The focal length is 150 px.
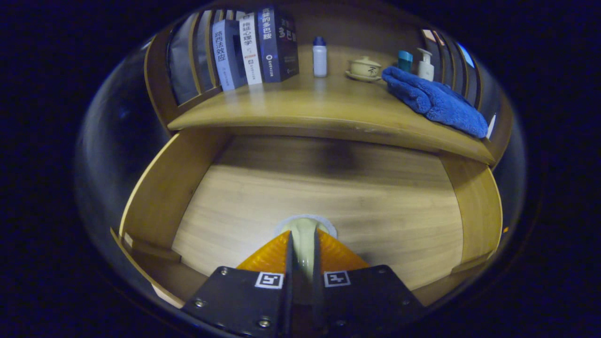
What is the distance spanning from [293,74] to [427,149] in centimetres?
38.3

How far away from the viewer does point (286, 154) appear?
0.272 metres

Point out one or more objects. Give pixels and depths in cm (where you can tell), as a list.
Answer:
- open drawer [324,197]: 21.0 cm
- saucer [362,78]: 25.9 cm
- slatted side rail [188,61]

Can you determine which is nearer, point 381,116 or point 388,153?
point 381,116

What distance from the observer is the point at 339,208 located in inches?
7.75

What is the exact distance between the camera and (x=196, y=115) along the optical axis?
6.65 inches

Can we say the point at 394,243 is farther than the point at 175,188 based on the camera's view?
No

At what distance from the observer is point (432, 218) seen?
0.539 feet

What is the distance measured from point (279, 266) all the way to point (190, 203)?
0.226 metres

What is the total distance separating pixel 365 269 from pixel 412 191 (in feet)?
0.644

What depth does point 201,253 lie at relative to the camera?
0.501ft

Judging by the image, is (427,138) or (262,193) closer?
(427,138)

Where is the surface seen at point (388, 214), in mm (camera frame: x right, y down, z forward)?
(114, 62, 182)

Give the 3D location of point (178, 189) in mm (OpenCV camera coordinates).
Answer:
(-204, 27, 185)

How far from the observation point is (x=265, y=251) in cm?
9.9

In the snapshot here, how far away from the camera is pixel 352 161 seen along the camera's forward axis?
0.252 meters

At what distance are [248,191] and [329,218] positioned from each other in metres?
0.127

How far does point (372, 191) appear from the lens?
209 mm
